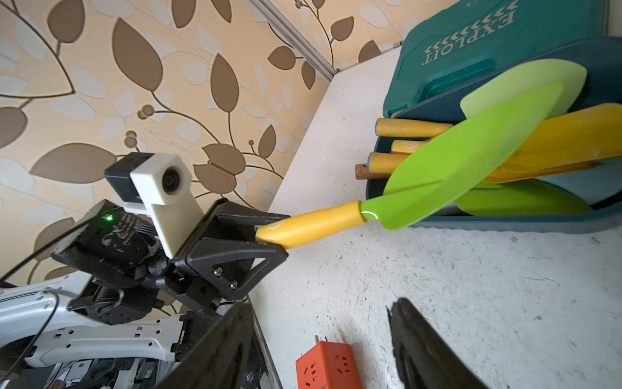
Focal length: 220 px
(1) How far is the dark teal storage box @ (482,35) laterally from where the fingertips are? Answer in millimeters. No need to be exact. Return JSON. Count right as positive.
Solution: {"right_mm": 209}
(2) Give the along-axis distance from the fingertip plane to the dark teal storage box @ (482,35). Answer in millimeters. No need to be exact. Return JSON.
Solution: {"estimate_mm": 268}
